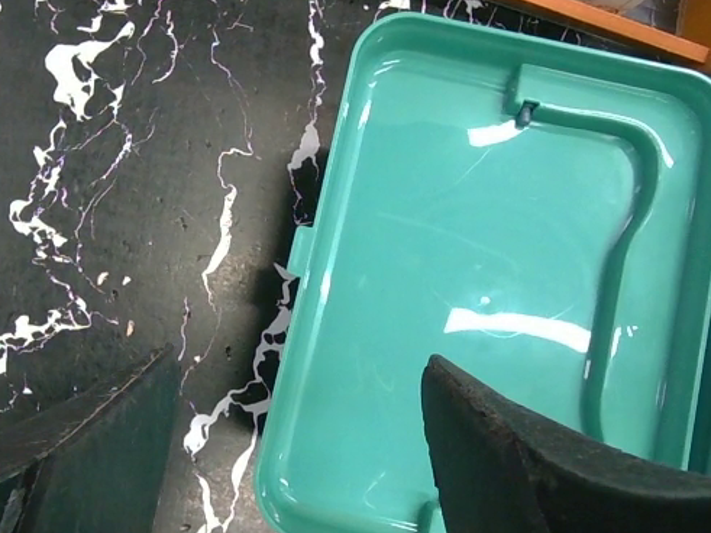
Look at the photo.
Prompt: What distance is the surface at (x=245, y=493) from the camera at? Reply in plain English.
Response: Its depth is about 28.2 centimetres.

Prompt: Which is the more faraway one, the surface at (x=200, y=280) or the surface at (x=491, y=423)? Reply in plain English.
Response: The surface at (x=200, y=280) is more distant.

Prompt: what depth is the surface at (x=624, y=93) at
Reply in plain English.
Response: Depth: 25.2 centimetres.

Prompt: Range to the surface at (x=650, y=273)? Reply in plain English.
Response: That's 24.2 centimetres.

